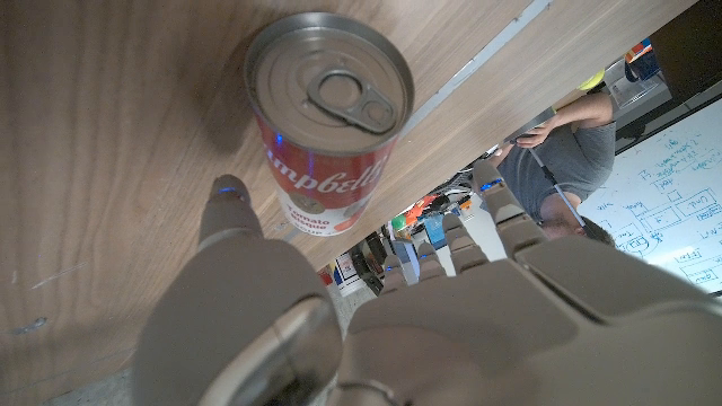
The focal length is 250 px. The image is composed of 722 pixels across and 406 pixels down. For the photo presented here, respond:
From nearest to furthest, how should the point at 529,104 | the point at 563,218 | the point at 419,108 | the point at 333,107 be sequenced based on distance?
1. the point at 333,107
2. the point at 419,108
3. the point at 529,104
4. the point at 563,218

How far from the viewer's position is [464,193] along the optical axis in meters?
1.71

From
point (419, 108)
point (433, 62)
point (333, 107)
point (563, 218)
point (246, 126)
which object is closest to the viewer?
point (333, 107)

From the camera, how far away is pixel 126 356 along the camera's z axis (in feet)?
1.66

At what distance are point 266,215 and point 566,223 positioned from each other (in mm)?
1336

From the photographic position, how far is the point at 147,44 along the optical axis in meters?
0.09

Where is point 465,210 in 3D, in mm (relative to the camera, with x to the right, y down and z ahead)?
(882, -40, 2137)

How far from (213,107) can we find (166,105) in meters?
0.02

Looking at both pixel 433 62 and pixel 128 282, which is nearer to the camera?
pixel 433 62

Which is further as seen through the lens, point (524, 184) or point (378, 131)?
point (524, 184)

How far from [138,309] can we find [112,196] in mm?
246

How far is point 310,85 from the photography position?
100 mm

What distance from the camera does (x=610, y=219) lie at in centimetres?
145.8

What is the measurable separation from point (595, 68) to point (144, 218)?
51.9cm

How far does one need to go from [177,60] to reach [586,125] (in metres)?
1.42

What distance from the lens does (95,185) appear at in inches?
5.36

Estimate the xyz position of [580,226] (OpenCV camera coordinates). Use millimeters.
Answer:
(948, 43, 1086)

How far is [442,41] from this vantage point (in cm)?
16.2

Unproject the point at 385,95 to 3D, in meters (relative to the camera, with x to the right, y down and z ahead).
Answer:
(0.010, -0.047, 0.105)

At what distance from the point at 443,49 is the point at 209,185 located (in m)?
0.18

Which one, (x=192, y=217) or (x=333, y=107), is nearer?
(x=333, y=107)

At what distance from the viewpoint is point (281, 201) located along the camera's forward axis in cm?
15.2

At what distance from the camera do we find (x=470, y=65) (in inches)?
7.84
